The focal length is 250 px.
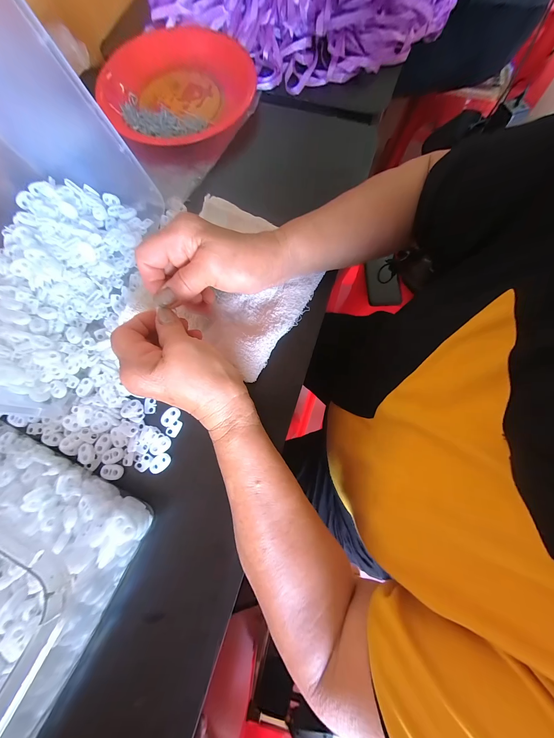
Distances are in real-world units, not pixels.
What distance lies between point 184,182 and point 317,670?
0.534 meters

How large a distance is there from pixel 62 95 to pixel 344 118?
14.10 inches

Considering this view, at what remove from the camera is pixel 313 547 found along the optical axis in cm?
20.7

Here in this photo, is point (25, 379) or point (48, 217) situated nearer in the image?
point (25, 379)

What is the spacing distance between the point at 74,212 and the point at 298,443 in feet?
1.607

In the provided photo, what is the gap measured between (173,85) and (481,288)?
0.535 m

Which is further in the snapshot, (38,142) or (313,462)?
(313,462)

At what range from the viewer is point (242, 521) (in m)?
0.201

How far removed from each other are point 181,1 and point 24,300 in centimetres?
49.9

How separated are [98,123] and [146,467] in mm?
351

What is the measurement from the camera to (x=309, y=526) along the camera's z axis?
0.213m

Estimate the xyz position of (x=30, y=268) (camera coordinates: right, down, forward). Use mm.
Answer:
(-286, -117, 288)

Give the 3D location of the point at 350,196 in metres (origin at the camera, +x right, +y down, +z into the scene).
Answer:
(0.080, -0.188, 0.269)

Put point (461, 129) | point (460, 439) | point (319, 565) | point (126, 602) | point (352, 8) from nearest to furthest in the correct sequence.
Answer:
point (460, 439)
point (319, 565)
point (126, 602)
point (352, 8)
point (461, 129)

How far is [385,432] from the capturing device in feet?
0.781

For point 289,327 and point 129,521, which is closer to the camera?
point 129,521

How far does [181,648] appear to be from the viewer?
222 millimetres

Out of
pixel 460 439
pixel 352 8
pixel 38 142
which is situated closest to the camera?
pixel 460 439

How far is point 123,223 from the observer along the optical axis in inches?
12.35

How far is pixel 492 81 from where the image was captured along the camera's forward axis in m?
0.797

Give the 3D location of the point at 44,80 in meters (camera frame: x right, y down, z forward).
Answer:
(-0.207, -0.257, 0.220)

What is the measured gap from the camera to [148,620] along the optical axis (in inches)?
9.07

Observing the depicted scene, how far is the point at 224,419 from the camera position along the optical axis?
0.198 meters
